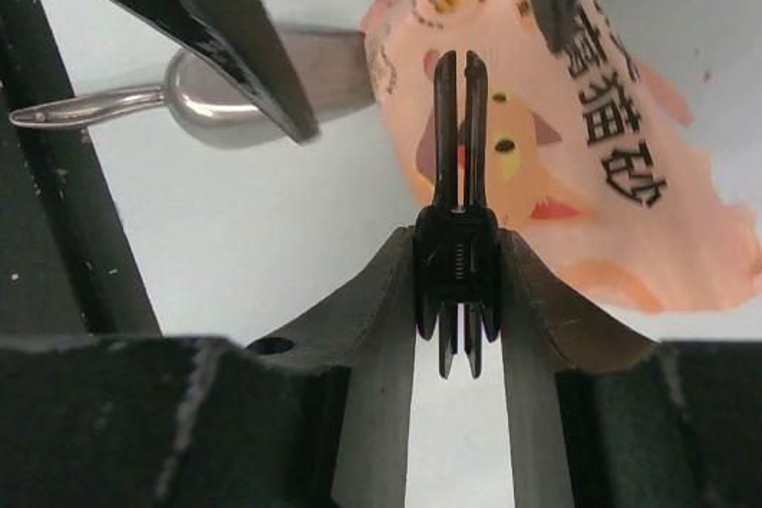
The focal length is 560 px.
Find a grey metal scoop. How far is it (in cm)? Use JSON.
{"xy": [213, 111], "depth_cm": 35.4}
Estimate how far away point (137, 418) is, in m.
0.031
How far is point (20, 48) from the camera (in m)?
0.383
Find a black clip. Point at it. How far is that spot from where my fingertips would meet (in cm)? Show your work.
Where the fingertips would meet: pixel (458, 242), depth ≈ 14.9 cm
Black clip: pixel (458, 247), depth ≈ 14.4 cm
Forward = object depth − fingertip depth = 14.4 − 14.9 = -0.5 cm
Right of the fingertips ≈ 0.0 cm
Down from the fingertips ≈ 0.1 cm
Total distance = √(forward² + right² + down²) = √((-0.5)² + 0.0² + 0.1²) = 0.5 cm
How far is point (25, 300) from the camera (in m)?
0.365
